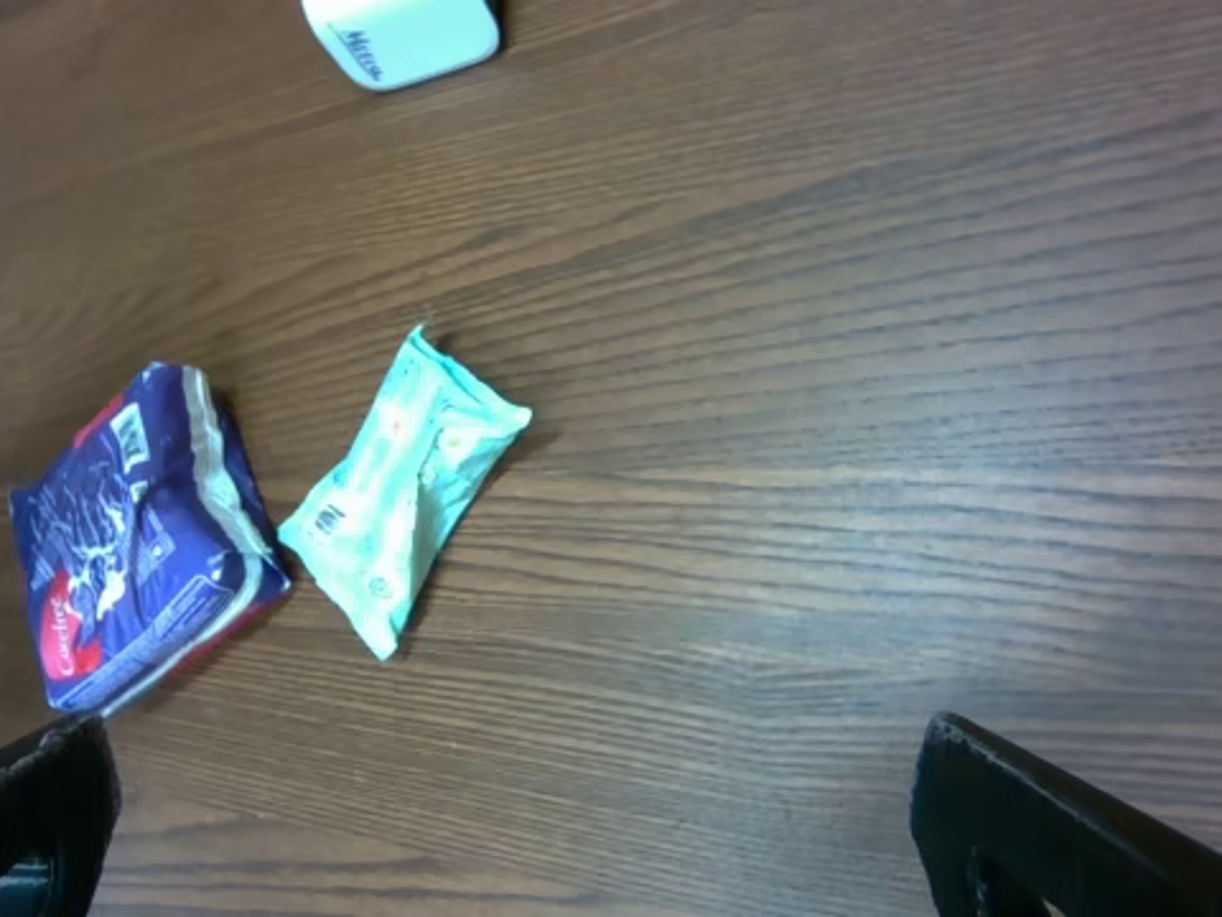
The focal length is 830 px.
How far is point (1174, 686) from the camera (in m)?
0.250
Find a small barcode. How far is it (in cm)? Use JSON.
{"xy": [128, 421], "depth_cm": 39.6}
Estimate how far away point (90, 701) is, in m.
0.389
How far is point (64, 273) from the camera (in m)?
0.546
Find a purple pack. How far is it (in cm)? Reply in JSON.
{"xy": [141, 520], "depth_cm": 37.9}
